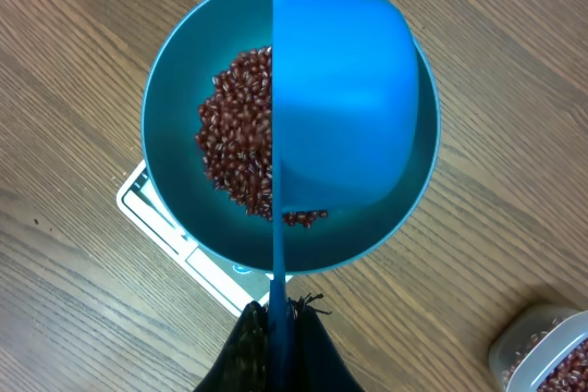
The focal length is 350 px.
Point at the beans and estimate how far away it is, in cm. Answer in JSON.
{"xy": [236, 125], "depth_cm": 24.1}
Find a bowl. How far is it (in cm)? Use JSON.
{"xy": [168, 109], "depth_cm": 21.7}
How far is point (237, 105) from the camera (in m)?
0.241
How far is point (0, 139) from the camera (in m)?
0.307
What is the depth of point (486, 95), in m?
0.289
